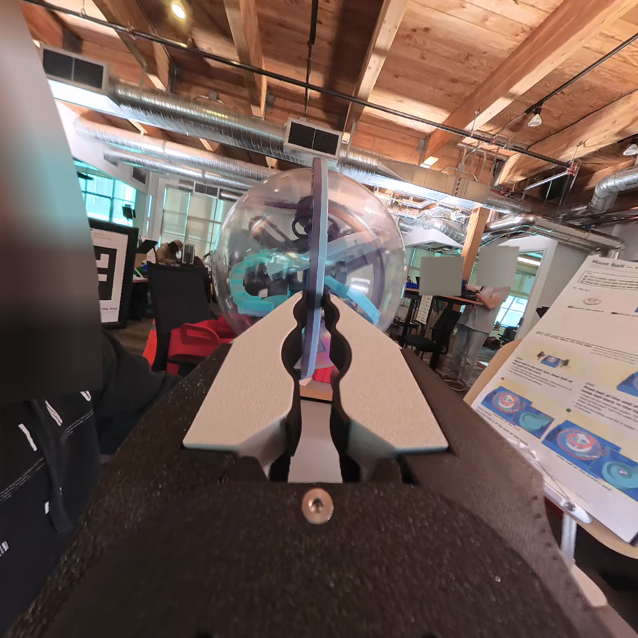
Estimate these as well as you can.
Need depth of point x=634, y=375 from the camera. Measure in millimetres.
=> 407 mm
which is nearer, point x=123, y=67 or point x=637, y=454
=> point x=637, y=454
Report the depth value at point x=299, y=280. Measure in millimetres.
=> 152 mm
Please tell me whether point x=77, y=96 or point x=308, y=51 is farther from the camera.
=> point x=77, y=96
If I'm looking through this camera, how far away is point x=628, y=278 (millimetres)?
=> 503 mm
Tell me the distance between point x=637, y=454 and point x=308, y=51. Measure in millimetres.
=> 3779 mm
